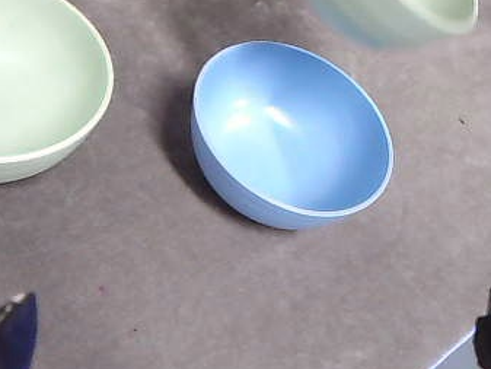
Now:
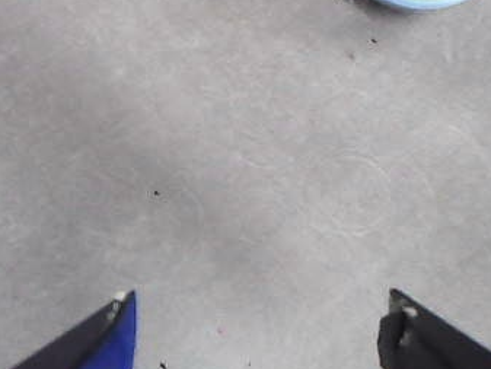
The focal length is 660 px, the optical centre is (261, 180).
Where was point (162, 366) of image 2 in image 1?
hidden
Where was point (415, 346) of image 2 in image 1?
on the gripper
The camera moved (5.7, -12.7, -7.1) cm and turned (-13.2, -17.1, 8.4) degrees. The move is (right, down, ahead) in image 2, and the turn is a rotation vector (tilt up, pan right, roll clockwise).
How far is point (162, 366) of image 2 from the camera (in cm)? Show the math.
In image 1: hidden, so can't triangulate
Depth by eye ≈ 44.4 cm
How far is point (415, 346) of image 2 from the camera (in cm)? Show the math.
In image 1: it moves with the camera, so can't triangulate
Depth by eye ≈ 11.0 cm
